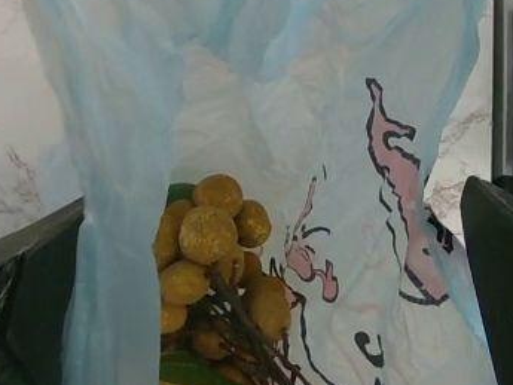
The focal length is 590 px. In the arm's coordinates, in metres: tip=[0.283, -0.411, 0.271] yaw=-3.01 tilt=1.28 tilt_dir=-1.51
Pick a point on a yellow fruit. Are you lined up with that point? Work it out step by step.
Yellow fruit: at (186, 284)
Spot straight below the gripper: (222, 274)
Gap right in the picture ~ -0.017 m
Gap up in the picture ~ -0.006 m
Picture right, in the arm's axes = (cos(yaw), sin(yaw)) = (cos(-3.01), sin(-3.01)) = (-0.991, -0.131)
Picture up, in the arm's axes = (-sin(yaw), cos(yaw)) = (0.131, -0.991)
Move = gap right * picture right + gap up * picture up = -0.017 * (-0.991, -0.131) + (-0.006) * (0.131, -0.991) = (0.016, 0.008) m
Target = tip + move = (0.283, -0.411) + (0.016, 0.008) = (0.299, -0.403) m
Length of the move = sqrt(0.016**2 + 0.008**2) = 0.018 m
Lined up (within 0.02 m)? 0.018 < 0.02, so yes
